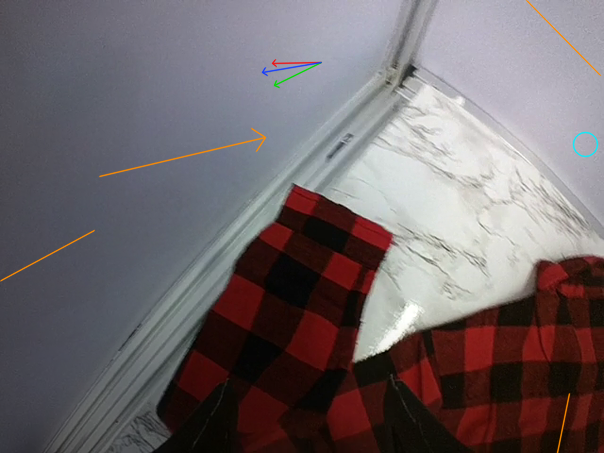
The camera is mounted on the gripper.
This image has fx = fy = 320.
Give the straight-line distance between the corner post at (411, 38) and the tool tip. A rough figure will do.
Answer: 40 centimeters
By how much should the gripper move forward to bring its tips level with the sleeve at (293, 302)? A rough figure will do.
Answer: 15 centimeters
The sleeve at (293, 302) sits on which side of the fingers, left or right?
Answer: left
